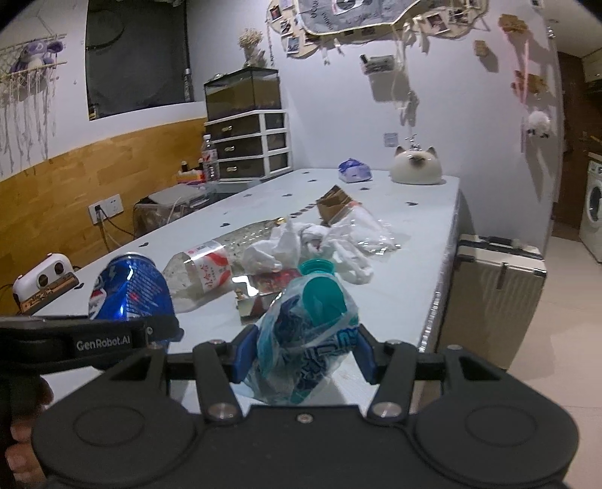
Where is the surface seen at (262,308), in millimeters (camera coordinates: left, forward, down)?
(53, 325, 56)

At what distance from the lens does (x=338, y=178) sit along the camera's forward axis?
100.4 cm

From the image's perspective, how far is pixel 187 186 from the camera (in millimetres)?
1202

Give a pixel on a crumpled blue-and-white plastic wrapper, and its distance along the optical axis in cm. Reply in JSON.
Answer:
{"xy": [309, 335], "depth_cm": 12.3}

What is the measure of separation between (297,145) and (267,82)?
0.33 m

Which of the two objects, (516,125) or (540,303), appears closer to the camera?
(516,125)

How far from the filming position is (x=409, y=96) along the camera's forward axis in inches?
34.27

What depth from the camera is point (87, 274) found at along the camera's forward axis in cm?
49.3

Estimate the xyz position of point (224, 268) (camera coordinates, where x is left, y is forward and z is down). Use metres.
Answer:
(0.116, 0.380, 0.010)

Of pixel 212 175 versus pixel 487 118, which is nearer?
pixel 487 118

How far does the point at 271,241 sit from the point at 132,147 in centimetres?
118.4

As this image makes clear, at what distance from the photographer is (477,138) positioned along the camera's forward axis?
80.4 centimetres

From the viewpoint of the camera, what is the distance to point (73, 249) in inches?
35.84

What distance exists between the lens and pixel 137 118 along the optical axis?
1063 mm

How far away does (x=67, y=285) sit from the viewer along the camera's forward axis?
1.412 ft

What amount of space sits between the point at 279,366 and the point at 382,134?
42.76 inches

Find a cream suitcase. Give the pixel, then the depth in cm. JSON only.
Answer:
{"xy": [493, 297], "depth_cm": 80.5}

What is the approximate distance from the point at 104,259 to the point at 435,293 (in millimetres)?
699

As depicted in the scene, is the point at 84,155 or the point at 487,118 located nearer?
the point at 487,118
